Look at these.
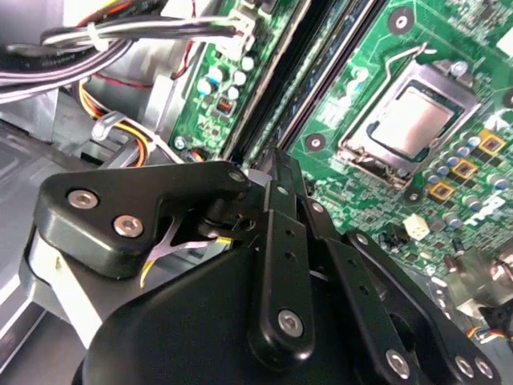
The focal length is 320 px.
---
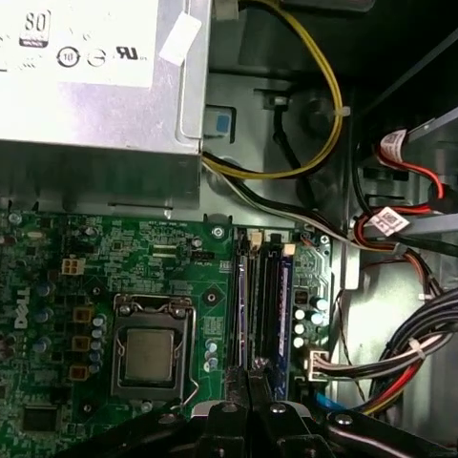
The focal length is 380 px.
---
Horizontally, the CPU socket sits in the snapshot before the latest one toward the right.
